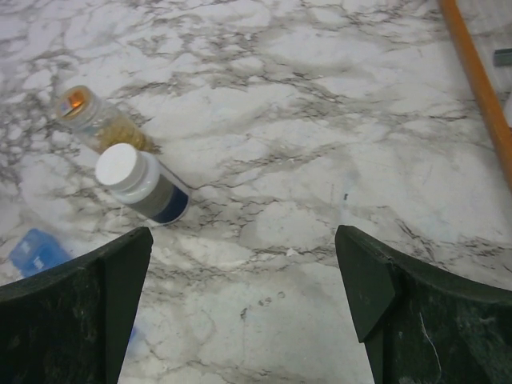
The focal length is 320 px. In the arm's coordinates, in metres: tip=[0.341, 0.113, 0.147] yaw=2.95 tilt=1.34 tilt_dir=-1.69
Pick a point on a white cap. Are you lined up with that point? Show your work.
White cap: at (122, 164)
Where the gripper would land, going straight down: (290, 281)
Gap right in the picture ≈ -0.117 m
Gap up in the picture ≈ 0.083 m
Picture right, in the arm's axes = (cos(yaw), sin(yaw)) = (cos(2.95), sin(2.95)) = (-0.982, 0.190)
Picture up, in the arm's axes = (-sin(yaw), cos(yaw)) = (-0.190, -0.982)
Move = gap right × picture right + gap up × picture up = -0.117 × (-0.982, 0.190) + 0.083 × (-0.190, -0.982) = (0.099, -0.104) m
Target = tip + move = (0.341, 0.113) + (0.099, -0.104) = (0.440, 0.009) m
Distance to move = √(0.099² + (-0.104)²) = 0.144 m
Lined up (within 0.02 m)? 0.144 ≥ 0.02, so no
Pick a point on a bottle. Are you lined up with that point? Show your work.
Bottle: at (141, 183)
Where the gripper would land, going straight down: (290, 281)
Gap right in the picture ≈ -0.107 m
Gap up in the picture ≈ 0.072 m
Picture right, in the arm's axes = (cos(yaw), sin(yaw)) = (cos(2.95), sin(2.95)) = (-0.982, 0.190)
Picture up, in the arm's axes = (-sin(yaw), cos(yaw)) = (-0.190, -0.982)
Move = gap right × picture right + gap up × picture up = -0.107 × (-0.982, 0.190) + 0.072 × (-0.190, -0.982) = (0.091, -0.091) m
Target = tip + move = (0.341, 0.113) + (0.091, -0.091) = (0.432, 0.022) m
Distance to move = √(0.091² + (-0.091)²) = 0.129 m
Lined up (within 0.02 m)? 0.129 ≥ 0.02, so no
